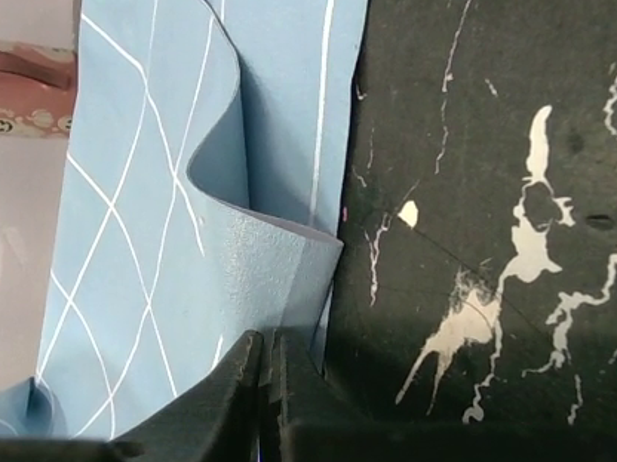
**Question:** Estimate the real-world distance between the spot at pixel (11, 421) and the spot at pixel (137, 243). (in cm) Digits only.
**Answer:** 15

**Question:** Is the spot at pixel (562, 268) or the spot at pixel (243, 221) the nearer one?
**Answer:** spot at pixel (562, 268)

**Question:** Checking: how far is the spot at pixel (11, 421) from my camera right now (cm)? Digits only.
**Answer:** 34

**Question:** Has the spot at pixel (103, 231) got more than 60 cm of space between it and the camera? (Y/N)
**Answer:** N

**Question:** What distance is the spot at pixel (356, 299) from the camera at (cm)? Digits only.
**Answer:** 13

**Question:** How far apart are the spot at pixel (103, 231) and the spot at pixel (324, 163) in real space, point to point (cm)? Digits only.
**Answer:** 23

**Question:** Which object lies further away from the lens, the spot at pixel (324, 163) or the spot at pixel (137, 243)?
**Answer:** spot at pixel (137, 243)

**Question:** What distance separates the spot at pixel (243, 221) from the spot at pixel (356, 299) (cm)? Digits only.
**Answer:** 4

